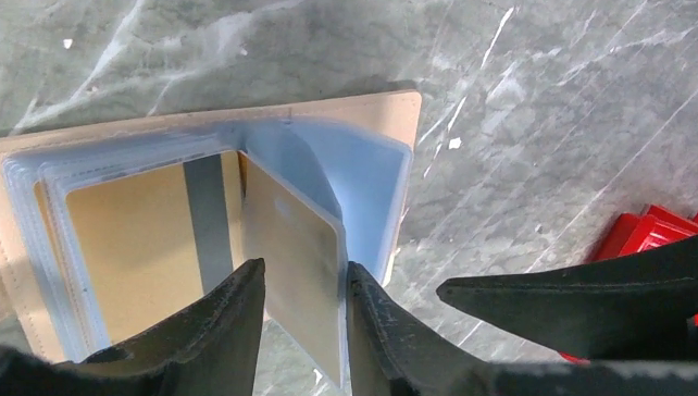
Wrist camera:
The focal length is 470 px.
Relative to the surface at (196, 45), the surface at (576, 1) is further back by 78 mm.
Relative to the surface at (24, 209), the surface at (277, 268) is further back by 36 mm.
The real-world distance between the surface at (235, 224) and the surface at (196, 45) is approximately 70 mm.
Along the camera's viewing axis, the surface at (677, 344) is 175 mm out.
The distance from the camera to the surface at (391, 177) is 196 mm.
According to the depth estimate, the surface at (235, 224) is 185 mm from the camera.
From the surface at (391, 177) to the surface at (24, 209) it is 132 mm.
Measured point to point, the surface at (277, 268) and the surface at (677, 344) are 149 mm apart.
